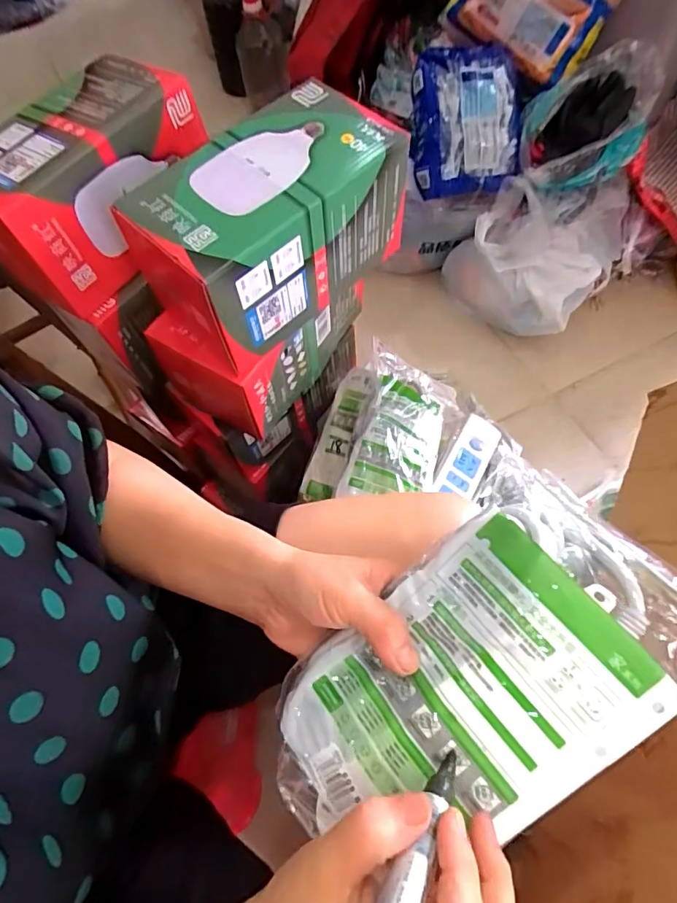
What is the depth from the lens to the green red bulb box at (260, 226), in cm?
45.0
